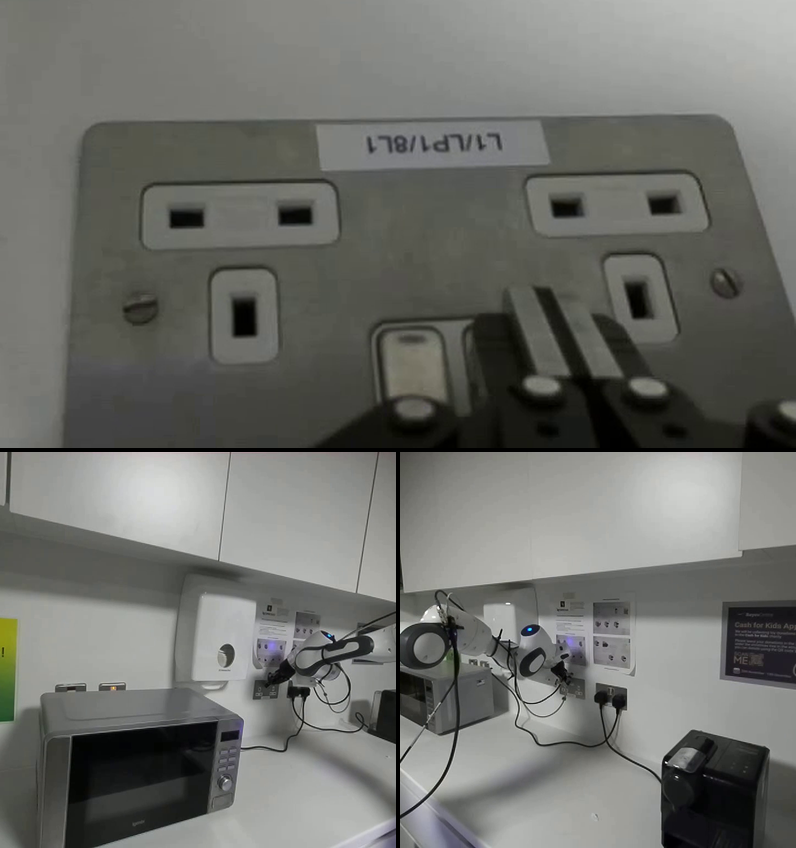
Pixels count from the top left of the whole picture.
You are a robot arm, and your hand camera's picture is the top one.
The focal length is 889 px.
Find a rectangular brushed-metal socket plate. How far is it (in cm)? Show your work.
Location: (429, 262)
Edges: (66, 345), (756, 203)
Span in the image = sqrt((756 - 66)^2 + (345 - 203)^2) = 704 px
Actual span: about 14.9 cm
Depth = focal length * actual span / span in the image = 889 * 14.9 / 704 = 18.8 cm
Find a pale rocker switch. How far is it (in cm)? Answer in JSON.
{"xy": [413, 367], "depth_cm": 17.3}
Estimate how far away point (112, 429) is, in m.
0.162
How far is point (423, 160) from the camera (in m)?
0.195
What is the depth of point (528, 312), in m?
0.153
